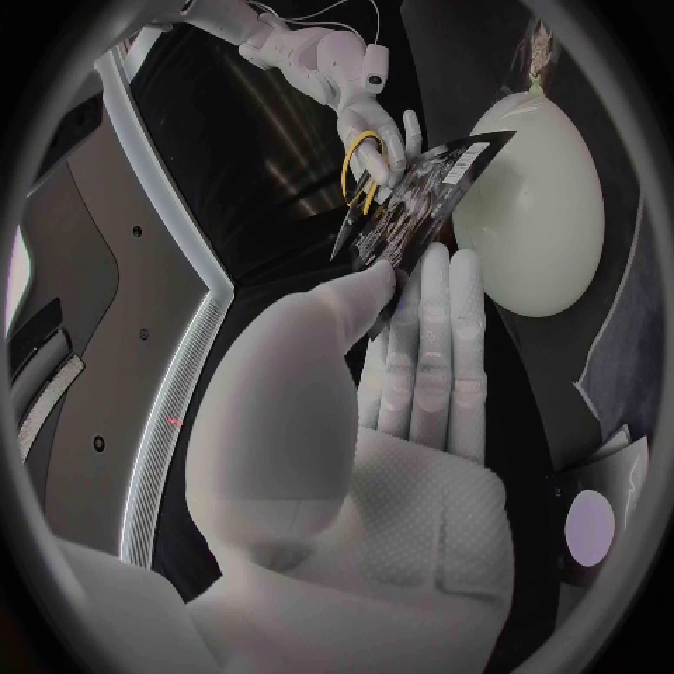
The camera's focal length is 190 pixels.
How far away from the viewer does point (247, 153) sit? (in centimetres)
I'd estimate 104.4 centimetres.
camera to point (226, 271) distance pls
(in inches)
It's 64.5 inches away.
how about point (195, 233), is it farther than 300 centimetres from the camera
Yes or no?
no
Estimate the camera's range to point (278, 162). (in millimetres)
Estimated at 1101 millimetres.
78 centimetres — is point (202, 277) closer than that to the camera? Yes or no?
no
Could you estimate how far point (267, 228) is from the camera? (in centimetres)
Around 141.1 centimetres.
